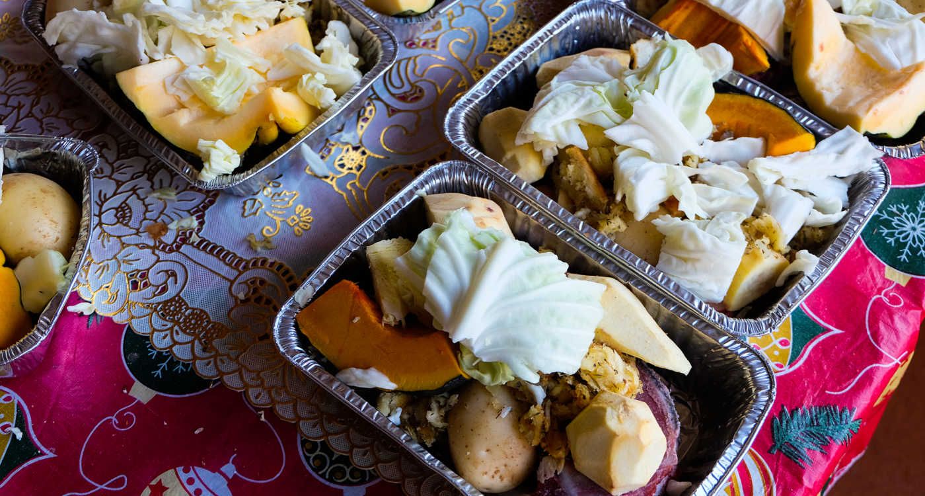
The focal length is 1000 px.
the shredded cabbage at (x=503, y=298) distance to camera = 491 millimetres
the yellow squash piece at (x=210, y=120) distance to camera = 599 millimetres
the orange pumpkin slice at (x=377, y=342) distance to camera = 504 millimetres
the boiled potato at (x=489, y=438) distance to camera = 492 millimetres
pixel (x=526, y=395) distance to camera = 502 millimetres
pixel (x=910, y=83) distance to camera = 624 millimetres
